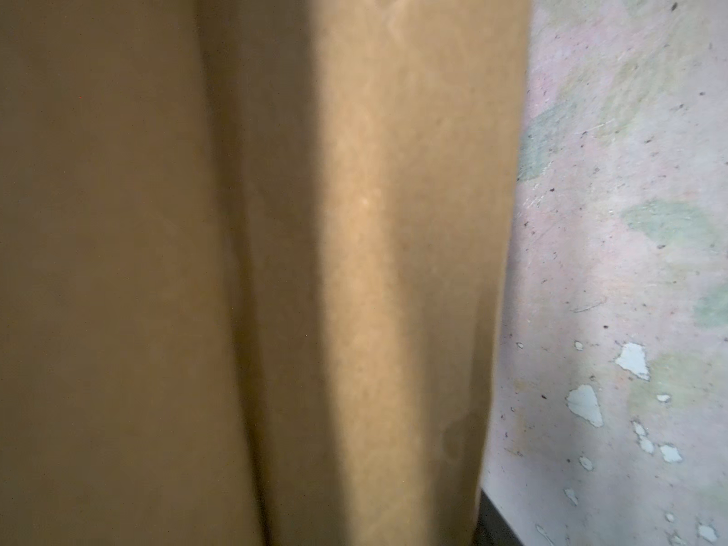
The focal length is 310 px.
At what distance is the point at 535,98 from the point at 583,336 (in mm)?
139

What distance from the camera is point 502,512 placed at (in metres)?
0.210

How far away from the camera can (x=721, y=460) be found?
12.2cm

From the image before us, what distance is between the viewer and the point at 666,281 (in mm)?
141

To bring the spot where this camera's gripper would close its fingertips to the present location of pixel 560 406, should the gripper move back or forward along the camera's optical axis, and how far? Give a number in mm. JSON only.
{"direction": "forward", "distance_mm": 89}

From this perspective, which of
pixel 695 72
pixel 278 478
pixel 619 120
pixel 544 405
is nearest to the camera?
pixel 278 478

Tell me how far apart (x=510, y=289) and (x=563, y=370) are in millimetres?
57

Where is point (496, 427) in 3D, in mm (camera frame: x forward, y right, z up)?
(216, 98, -107)

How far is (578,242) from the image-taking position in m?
0.174

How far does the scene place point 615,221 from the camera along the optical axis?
15.9cm

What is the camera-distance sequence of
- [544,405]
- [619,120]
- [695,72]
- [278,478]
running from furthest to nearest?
[544,405], [619,120], [695,72], [278,478]

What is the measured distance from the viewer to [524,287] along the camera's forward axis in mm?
200

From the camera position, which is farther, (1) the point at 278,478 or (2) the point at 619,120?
(2) the point at 619,120

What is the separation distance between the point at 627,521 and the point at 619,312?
0.335 feet

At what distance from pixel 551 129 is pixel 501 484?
22.6 cm

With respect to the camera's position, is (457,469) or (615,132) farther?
(615,132)

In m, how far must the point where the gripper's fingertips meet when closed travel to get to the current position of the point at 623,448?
0.152

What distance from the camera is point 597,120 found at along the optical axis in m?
0.168

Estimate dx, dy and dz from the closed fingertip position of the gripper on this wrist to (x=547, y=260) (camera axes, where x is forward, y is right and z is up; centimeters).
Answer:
(9.9, 11.3, 6.5)

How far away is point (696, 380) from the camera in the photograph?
0.428ft

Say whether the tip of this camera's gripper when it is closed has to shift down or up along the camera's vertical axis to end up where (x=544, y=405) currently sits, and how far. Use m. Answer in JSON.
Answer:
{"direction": "down", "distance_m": 0.021}

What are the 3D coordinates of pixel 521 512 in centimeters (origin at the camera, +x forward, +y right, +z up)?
(19.8, 11.0, -15.4)

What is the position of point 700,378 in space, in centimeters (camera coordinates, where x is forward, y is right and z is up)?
(12.9, 14.9, -4.4)

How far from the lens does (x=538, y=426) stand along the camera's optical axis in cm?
18.9

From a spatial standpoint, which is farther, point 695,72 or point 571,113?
point 571,113

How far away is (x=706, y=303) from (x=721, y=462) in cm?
6.3
